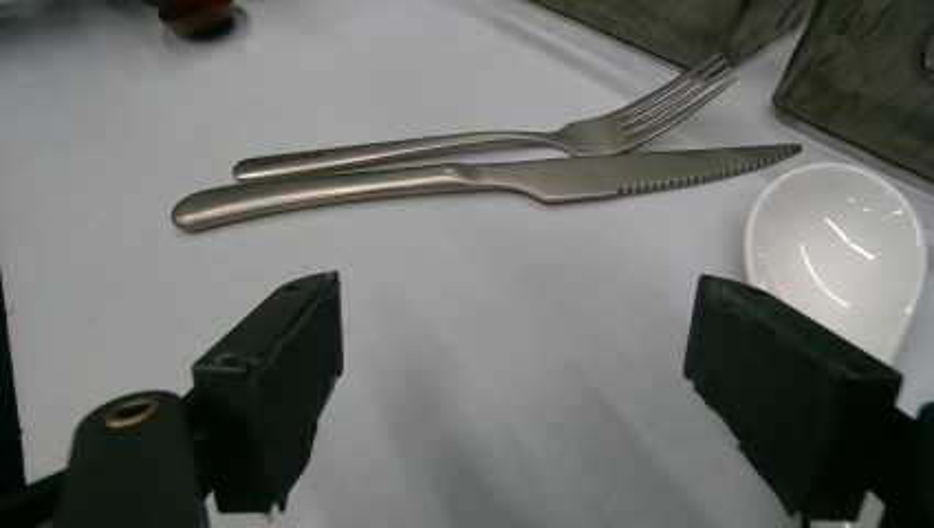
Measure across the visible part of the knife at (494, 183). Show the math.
Actual size ≈ 21.8 cm
Edges: (174, 208), (769, 163)
Apparent size = sqrt((769 - 174)^2 + (208 - 163)^2) = 597 px
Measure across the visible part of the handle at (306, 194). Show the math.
Actual size ≈ 11.3 cm
Edges: (171, 214), (470, 171)
Apparent size = sqrt((470 - 171)^2 + (214 - 171)^2) = 302 px
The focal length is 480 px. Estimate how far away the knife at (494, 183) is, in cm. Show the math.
Distance from the camera = focal length * actual size / apparent size = 480 * 21.8 / 597 = 17.5 cm
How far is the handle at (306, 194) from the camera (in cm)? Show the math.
Distance from the camera = focal length * actual size / apparent size = 480 * 11.3 / 302 = 18.0 cm
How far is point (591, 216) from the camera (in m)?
0.161
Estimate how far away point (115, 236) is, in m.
0.180
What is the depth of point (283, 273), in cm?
16.0
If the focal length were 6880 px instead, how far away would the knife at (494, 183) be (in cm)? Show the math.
Distance from the camera = focal length * actual size / apparent size = 6880 * 21.8 / 597 = 251.2 cm
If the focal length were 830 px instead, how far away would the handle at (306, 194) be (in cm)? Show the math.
Distance from the camera = focal length * actual size / apparent size = 830 * 11.3 / 302 = 31.1 cm
